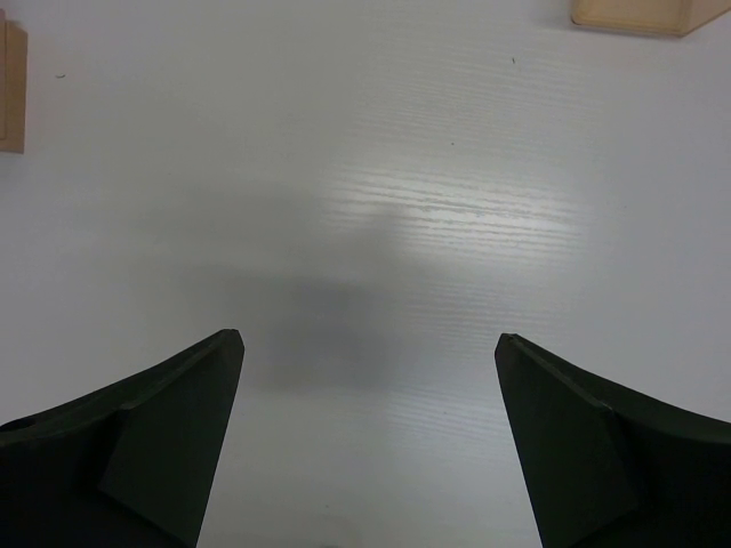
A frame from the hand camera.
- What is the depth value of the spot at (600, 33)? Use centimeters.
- The spot at (600, 33) appears at a camera distance of 27.2 cm.
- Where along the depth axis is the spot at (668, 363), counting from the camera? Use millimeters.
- The spot at (668, 363) is at a depth of 295 mm.
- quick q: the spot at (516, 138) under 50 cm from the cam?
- yes
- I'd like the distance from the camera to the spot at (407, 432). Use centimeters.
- The spot at (407, 432) appears at a camera distance of 30.4 cm.
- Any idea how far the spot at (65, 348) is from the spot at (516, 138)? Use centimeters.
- In the real scene, the spot at (65, 348) and the spot at (516, 138) are separated by 32.8 cm, point to point.
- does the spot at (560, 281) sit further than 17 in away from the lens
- no
